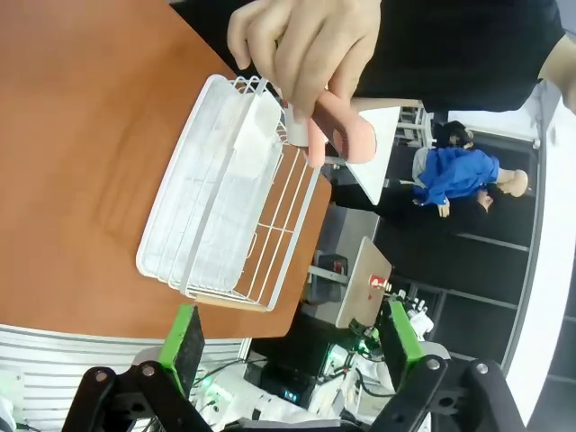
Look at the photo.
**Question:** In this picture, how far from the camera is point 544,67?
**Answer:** Approx. 0.40 metres

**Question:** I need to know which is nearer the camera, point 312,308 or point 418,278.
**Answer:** Point 312,308

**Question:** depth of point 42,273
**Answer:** Approx. 0.39 metres

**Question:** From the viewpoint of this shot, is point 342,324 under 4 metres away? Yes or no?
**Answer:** Yes

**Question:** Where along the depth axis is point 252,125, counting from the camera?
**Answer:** Approx. 0.55 metres

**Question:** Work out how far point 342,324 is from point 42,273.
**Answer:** Approx. 1.83 metres

